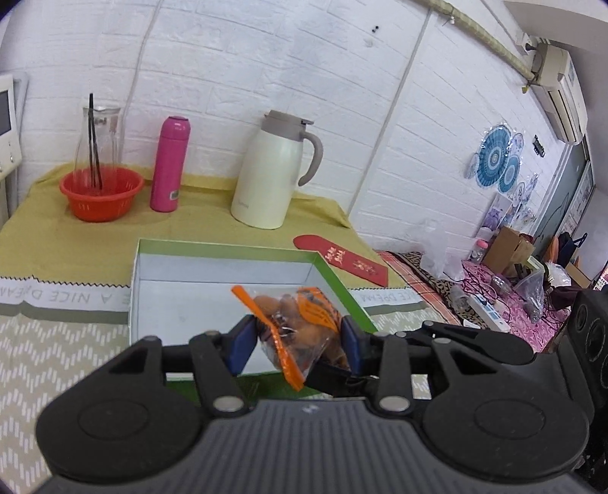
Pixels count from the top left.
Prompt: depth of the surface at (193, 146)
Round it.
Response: 22 inches.

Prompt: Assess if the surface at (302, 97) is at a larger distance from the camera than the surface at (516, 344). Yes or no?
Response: Yes.

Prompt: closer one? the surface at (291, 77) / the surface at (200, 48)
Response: The surface at (200, 48).

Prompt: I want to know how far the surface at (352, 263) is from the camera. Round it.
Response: 24 inches.

